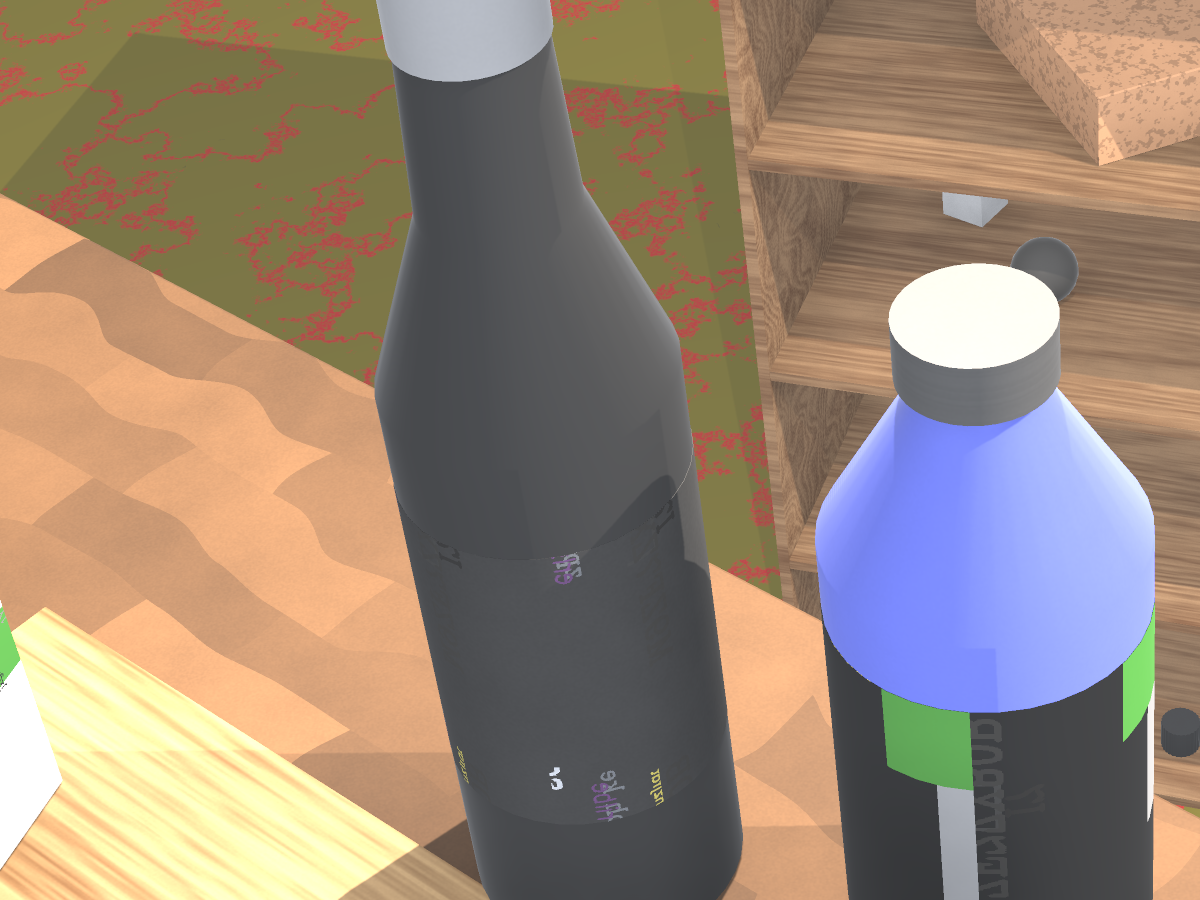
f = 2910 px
how far is pixel (x=452, y=35) from the bottle near (x=989, y=618) in real life
Answer: 5.5 inches
I want to know how far the bottle near (x=989, y=618) is from the camera.
Answer: 20.5 inches
Pixel (x=703, y=372) and pixel (x=386, y=75): which is further from the camera?
Answer: Pixel (x=386, y=75)
Which is the more distant of pixel (x=648, y=174) and pixel (x=409, y=324)?
Answer: Pixel (x=648, y=174)
Please tell me the depth of pixel (x=452, y=35) as seen from the camera.
Answer: 19.5 inches
Measure pixel (x=592, y=521) to pixel (x=409, y=324), straight line.
Answer: 2.0 inches
Tell me how far it is between pixel (x=703, y=372) and pixel (x=386, y=75).
Answer: 20.8 inches
